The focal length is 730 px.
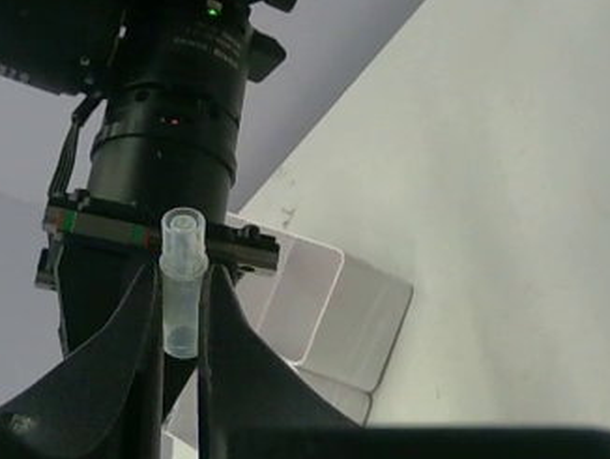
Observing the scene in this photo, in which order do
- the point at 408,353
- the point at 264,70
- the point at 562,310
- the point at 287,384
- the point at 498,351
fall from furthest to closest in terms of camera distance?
1. the point at 408,353
2. the point at 498,351
3. the point at 562,310
4. the point at 264,70
5. the point at 287,384

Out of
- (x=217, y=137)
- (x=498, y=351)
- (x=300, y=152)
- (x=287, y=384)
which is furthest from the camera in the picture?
(x=300, y=152)

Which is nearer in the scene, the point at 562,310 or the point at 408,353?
the point at 562,310

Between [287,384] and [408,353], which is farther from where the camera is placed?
[408,353]

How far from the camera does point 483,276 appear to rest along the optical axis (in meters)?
0.53

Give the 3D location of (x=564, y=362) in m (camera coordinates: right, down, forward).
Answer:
(0.149, 0.077, 0.448)

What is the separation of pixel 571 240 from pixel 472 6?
28.2 cm

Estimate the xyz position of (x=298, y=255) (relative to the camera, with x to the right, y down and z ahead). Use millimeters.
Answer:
(-7, 21, 592)

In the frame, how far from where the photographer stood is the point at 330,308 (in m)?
0.56

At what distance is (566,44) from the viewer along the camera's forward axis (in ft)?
1.79

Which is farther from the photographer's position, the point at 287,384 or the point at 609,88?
the point at 609,88

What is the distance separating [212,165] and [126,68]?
0.171 ft

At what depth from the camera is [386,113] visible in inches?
28.75

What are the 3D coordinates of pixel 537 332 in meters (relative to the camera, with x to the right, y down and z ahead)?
(0.142, 0.063, 0.472)

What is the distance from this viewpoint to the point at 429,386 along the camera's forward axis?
536 mm

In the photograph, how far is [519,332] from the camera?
485 mm

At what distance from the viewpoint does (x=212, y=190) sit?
0.28 meters

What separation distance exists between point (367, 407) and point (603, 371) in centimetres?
20.4

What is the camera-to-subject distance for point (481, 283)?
53.0cm

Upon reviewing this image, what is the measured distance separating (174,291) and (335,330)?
16.82 inches

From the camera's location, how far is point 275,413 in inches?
3.10

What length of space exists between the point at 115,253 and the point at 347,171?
21.37 inches

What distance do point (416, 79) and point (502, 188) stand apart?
0.20 metres
